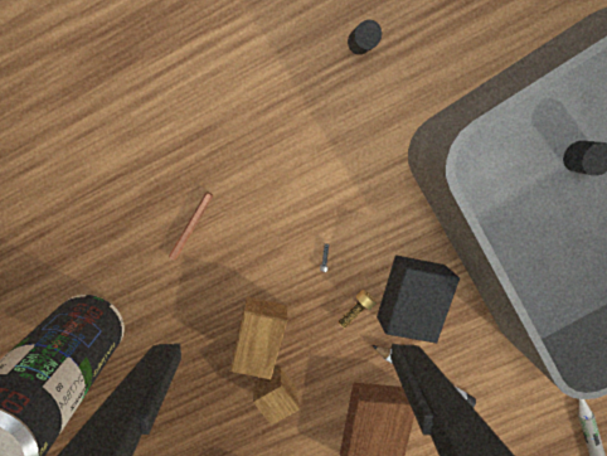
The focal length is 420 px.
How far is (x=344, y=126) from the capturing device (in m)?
0.295

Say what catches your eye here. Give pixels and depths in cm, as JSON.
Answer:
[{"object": "can", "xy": [24, 398], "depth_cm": 20.3}, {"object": "bolt", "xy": [325, 258], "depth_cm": 31.6}, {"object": "cube", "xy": [276, 396], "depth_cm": 32.0}, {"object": "block", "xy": [258, 338], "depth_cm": 30.4}, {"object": "cap", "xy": [364, 37], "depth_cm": 25.7}]

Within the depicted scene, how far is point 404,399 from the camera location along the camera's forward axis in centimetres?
33.8

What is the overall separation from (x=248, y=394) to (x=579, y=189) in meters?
0.302

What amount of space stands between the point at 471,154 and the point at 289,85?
0.452 ft

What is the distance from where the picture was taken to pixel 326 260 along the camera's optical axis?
0.317 m

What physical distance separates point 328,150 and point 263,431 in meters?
0.245

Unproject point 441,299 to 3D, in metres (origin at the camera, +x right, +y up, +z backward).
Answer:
(0.099, -0.051, -0.304)

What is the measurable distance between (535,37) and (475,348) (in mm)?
235

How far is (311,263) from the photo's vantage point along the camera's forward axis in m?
0.321

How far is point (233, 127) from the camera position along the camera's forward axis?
0.290 metres

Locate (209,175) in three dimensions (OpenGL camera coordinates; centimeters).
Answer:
(-6.7, 3.7, -29.7)

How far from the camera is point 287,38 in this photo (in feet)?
0.911

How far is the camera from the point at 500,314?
312 mm

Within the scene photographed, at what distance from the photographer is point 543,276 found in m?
0.334
